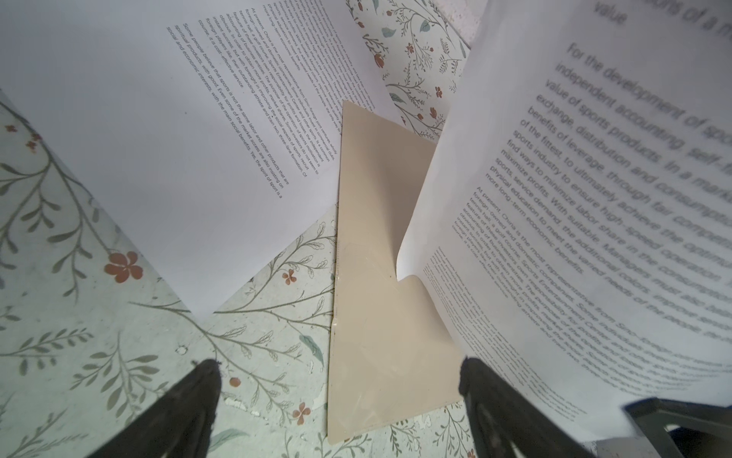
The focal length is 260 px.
From this vantage point, how far off is the spot at [337, 133], in cm?
26.4 cm
What distance separates the spot at [235, 386] from the camera, in cm?
18.4 cm
Less than 50 cm between the lens and the spot at [265, 203]?
yes
I want to know how far the spot at [344, 320] is from the camera. I need it in cm.
23.8 cm
Is the gap between the camera and the spot at [129, 215] smaller than 9 cm?
no
Distance of the spot at [285, 91] from the lens, in cm?
23.7 cm
If I'm looking through this camera, how far away is the spot at [233, 78], in cm?
21.1 cm
How far do you reckon the spot at [233, 78] is from the spot at [337, 133], in cm?
10.2 cm
